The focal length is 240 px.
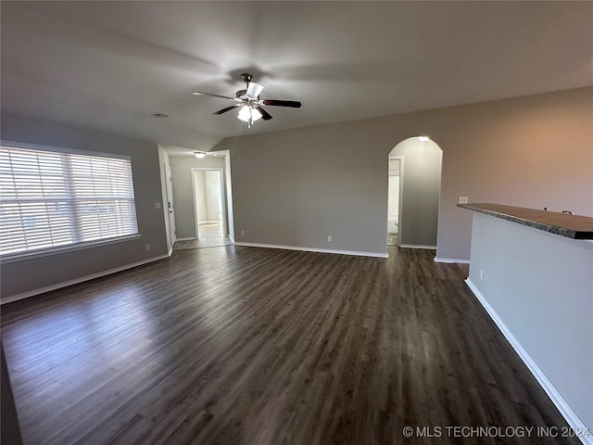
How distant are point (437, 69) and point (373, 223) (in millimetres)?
2799

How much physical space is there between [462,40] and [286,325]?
323 centimetres

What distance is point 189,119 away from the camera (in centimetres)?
439

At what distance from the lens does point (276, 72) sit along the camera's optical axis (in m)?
2.78

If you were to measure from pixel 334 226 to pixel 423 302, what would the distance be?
262cm

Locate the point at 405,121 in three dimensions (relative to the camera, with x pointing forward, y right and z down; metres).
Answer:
(4.46, 2.00, -1.85)

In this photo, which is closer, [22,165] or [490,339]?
[490,339]

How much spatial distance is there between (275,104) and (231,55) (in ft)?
2.11

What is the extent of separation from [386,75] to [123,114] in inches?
154

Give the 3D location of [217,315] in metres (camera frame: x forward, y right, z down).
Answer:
(2.75, -0.90, 1.05)

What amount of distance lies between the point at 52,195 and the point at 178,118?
2216 millimetres

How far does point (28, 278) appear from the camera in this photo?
3393 mm

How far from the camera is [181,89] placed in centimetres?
313

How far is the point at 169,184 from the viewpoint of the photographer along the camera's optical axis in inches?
248

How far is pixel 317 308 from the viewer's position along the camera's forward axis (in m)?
2.89

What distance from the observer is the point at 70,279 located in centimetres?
382

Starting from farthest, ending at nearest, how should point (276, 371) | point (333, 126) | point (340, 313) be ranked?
point (333, 126) > point (340, 313) > point (276, 371)

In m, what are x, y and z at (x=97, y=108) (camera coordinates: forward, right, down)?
(3.50, -2.86, -1.63)

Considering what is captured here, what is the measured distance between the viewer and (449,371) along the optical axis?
72.9 inches

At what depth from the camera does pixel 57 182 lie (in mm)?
3678

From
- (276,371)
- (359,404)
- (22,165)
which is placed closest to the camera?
(359,404)

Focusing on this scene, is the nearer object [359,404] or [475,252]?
[359,404]
